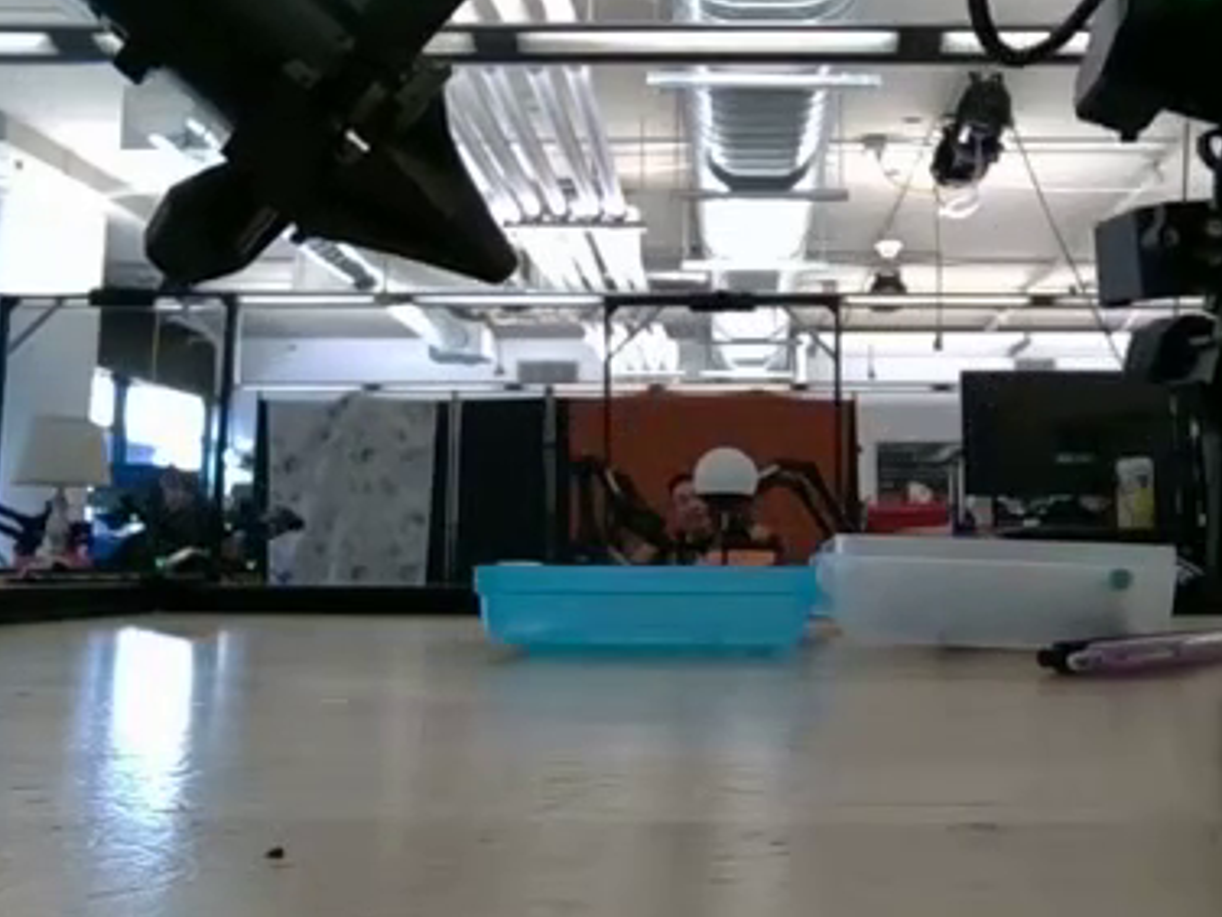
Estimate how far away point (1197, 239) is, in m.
0.331
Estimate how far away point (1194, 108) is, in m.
0.371
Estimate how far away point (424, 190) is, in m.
0.385
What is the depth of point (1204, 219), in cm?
32.9
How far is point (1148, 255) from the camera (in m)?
0.350
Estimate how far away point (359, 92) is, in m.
0.381
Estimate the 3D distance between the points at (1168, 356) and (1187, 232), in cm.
10.3
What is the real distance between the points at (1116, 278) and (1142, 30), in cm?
8.1
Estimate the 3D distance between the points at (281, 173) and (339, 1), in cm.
6.6
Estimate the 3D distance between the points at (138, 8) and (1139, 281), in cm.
34.1
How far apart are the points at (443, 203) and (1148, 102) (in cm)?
25.7
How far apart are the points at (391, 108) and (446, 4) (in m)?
0.057
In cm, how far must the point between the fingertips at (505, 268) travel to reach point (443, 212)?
4.0
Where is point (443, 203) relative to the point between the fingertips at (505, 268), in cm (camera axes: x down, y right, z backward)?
-1.9, -1.6, 3.3
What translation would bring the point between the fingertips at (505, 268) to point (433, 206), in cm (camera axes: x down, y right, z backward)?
-1.6, -1.8, 3.7
